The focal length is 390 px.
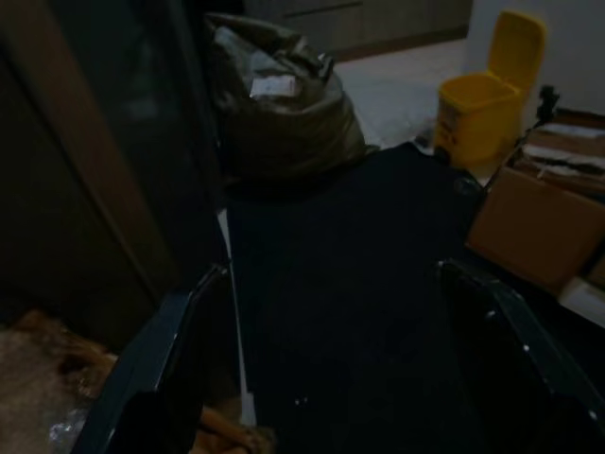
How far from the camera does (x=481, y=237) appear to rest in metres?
0.97

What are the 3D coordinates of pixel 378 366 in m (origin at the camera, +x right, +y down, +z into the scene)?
(0.163, 0.314, 0.867)

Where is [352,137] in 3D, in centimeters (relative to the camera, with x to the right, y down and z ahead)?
(16.3, -31.0, 136.0)

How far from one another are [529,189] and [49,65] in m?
0.91

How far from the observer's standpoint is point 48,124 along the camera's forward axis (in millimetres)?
378

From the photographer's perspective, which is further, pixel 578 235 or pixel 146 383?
pixel 578 235

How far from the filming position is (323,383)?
85.3 centimetres

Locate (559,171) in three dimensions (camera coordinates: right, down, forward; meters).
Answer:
(0.556, -0.119, 0.846)

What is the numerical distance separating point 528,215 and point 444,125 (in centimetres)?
54.1

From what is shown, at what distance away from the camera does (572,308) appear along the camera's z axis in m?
0.86

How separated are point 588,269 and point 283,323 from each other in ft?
2.29

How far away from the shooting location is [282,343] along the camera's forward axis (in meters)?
0.93

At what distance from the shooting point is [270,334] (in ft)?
3.10

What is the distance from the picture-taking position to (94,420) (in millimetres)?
64

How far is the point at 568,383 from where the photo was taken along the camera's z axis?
66 mm

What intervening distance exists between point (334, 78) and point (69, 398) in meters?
1.20

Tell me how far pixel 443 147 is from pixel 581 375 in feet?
4.61

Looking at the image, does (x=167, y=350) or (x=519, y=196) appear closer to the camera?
(x=167, y=350)

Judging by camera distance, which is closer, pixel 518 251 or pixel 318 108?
pixel 518 251

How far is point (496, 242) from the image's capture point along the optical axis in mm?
949

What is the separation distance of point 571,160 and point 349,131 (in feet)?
2.26

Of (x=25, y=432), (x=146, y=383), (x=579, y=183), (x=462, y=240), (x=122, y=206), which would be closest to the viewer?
(x=146, y=383)

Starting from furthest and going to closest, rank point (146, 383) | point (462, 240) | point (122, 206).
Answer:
1. point (462, 240)
2. point (122, 206)
3. point (146, 383)
